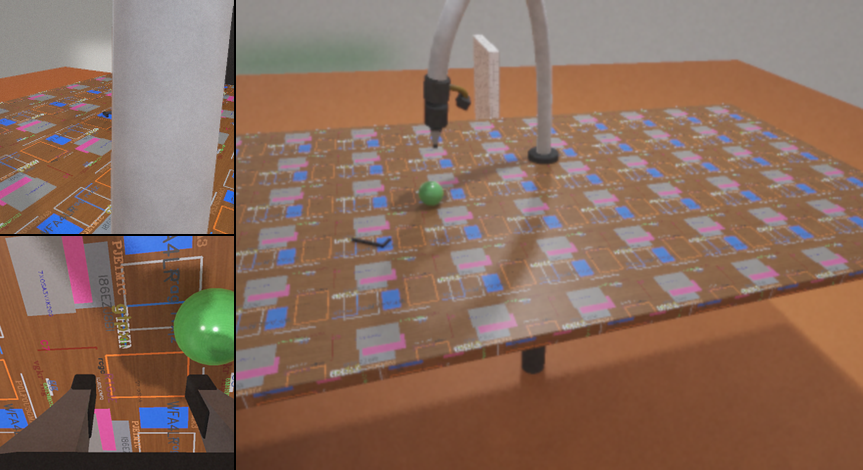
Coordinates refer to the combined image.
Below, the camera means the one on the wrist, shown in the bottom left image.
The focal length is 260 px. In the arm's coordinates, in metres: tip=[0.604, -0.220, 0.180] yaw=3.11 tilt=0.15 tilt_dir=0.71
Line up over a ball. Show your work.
Ball: at (214, 326)
Spot straight below the gripper: (145, 292)
Gap right in the picture ≈ 0.045 m
Gap up in the picture ≈ -0.006 m
Picture right, in the arm's axes = (cos(yaw), sin(yaw)) = (cos(3.11), sin(3.11)) = (-1.000, 0.032)
Picture up, in the arm's axes = (-sin(yaw), cos(yaw)) = (-0.032, -1.000)
Move = gap right * picture right + gap up * picture up = 0.045 * (-1.000, 0.032) + (-0.006) * (-0.032, -1.000) = (-0.045, 0.007) m
Goal = tip + move = (0.604, -0.220) + (-0.045, 0.007) = (0.559, -0.213) m
Distance to move = sqrt((-0.045)^2 + 0.007^2) = 0.046 m
Lined up to begin with (within 0.02 m)? 0.046 >= 0.02, so no
